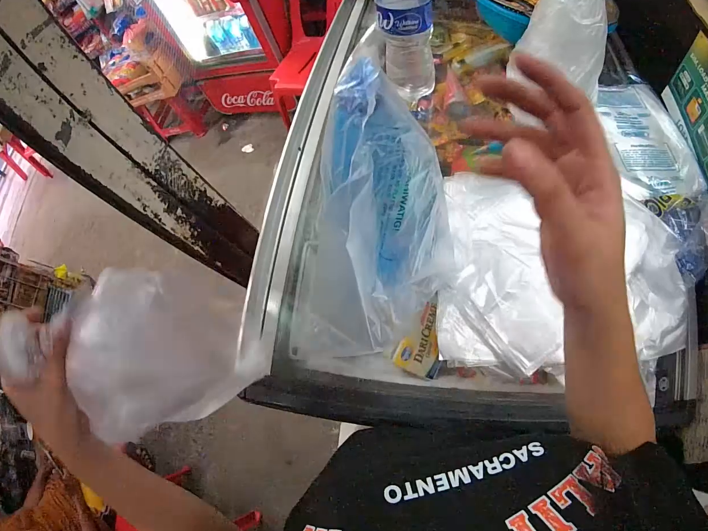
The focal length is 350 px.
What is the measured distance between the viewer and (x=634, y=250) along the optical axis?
0.36m

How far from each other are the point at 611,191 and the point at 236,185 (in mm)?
1806

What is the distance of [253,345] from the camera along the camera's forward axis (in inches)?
17.46

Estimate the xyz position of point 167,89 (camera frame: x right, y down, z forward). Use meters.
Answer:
(-0.950, -0.871, 1.422)

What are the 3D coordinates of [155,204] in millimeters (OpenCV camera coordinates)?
(-250, -77, 386)

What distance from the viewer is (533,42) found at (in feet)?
0.90

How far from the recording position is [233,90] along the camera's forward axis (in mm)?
1585

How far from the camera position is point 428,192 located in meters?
0.27

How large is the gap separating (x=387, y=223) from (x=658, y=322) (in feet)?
1.26

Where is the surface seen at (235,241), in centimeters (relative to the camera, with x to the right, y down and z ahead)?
(-19.7, -4.0, 56.3)

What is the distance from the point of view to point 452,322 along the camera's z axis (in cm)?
41.0

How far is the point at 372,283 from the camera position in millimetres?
275

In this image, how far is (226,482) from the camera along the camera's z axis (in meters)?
1.19

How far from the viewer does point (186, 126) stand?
6.587 feet
